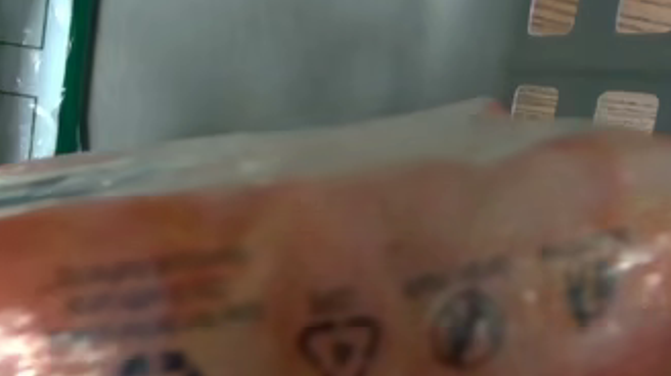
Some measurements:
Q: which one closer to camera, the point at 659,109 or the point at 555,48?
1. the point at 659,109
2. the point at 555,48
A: 1
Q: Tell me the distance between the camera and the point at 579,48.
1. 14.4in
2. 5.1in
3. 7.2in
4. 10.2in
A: 2
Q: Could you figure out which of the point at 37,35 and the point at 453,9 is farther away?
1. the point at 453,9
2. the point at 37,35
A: 1
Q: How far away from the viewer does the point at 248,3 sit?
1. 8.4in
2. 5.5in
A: 2
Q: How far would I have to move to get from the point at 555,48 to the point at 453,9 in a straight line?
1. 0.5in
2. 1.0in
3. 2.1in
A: 2
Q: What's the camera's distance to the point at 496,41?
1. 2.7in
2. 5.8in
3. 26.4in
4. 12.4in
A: 2
